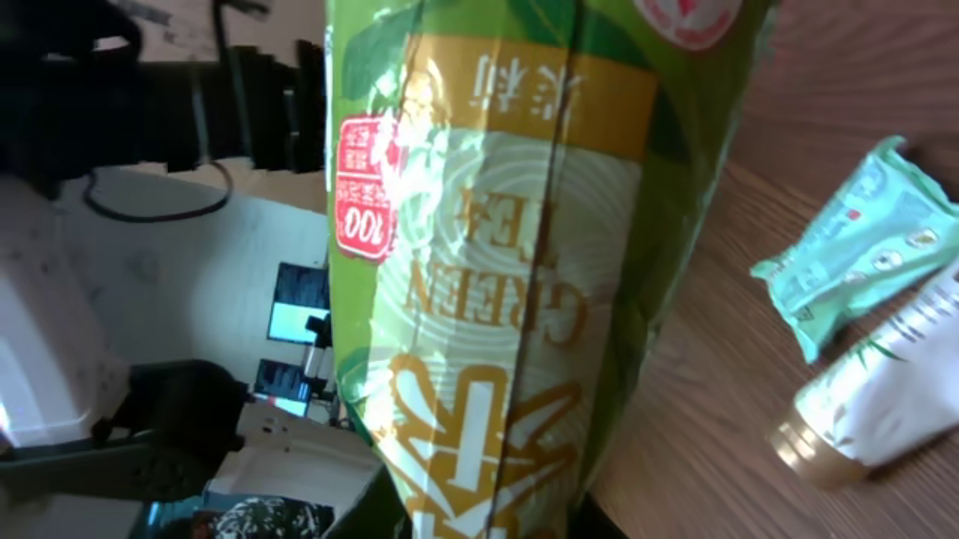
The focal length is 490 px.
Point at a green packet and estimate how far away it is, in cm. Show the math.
Pixel: (880, 238)
Endpoints: (826, 206), (892, 296)
Size in the image = √((892 - 826)² + (296 - 206)²) = 112 px
Physical size ≈ 6.2 cm
Depth = focal length · physical size / size in the image = 490 · 6.2 / 112 = 27.1 cm
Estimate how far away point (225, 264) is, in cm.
279.4
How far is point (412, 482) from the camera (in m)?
0.070
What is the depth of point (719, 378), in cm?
37.8
